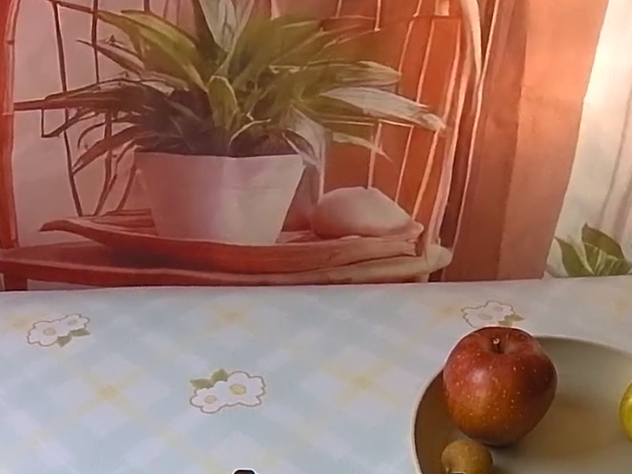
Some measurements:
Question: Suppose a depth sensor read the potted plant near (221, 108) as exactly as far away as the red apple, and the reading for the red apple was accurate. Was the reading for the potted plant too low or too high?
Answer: too low

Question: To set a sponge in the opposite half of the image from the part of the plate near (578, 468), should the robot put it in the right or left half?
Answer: left

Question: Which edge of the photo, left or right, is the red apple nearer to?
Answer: right

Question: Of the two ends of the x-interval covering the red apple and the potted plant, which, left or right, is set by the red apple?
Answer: right

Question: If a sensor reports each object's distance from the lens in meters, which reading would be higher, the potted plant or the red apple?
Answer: the potted plant

